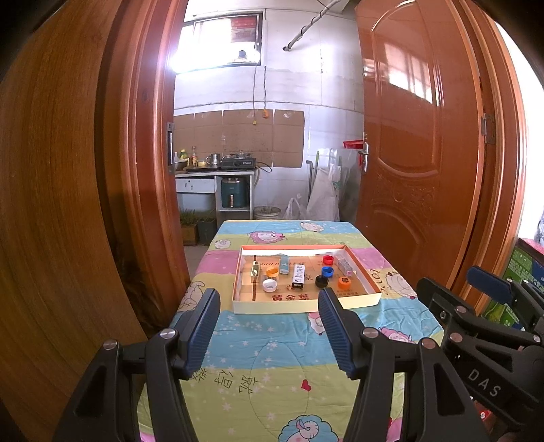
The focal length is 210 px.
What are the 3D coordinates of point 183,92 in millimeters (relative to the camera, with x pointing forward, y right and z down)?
(1838, -1010, -1678)

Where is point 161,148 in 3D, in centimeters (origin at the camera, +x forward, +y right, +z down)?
(29.4, -18.2, -15.0)

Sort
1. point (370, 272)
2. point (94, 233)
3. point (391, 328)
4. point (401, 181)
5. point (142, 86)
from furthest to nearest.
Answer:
point (401, 181) > point (370, 272) > point (391, 328) > point (142, 86) > point (94, 233)

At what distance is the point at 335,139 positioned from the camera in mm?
2105

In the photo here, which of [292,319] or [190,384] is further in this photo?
[292,319]

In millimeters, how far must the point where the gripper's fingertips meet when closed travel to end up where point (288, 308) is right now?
259

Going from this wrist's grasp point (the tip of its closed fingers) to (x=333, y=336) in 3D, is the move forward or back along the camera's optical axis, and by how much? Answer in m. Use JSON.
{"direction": "back", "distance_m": 0.041}

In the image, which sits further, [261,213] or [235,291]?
[261,213]

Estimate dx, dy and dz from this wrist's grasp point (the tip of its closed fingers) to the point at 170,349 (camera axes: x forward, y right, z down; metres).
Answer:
(-0.063, -0.039, 0.009)

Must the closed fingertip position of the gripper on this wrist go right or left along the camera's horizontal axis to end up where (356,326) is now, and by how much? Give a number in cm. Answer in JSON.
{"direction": "right", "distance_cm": 3.9}

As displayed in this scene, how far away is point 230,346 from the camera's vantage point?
0.978ft

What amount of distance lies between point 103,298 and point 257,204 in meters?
2.168

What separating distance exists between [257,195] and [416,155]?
70.03 inches

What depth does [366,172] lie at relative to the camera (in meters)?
1.118

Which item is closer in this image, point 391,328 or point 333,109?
point 391,328

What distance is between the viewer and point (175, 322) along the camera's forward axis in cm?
33.6

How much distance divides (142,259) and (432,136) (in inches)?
37.04

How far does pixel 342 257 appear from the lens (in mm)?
570

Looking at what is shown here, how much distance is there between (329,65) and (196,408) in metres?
2.813

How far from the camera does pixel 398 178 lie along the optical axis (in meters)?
0.806

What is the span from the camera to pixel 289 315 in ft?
1.221

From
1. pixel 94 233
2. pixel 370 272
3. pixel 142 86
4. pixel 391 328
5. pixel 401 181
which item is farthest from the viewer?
pixel 401 181

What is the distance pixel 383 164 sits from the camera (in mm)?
927

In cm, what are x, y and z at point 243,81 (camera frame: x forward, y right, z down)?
(182.6, -29.1, -173.6)

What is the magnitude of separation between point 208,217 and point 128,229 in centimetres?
189.5

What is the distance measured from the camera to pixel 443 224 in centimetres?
54.5

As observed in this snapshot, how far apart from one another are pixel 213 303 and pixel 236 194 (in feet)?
6.251
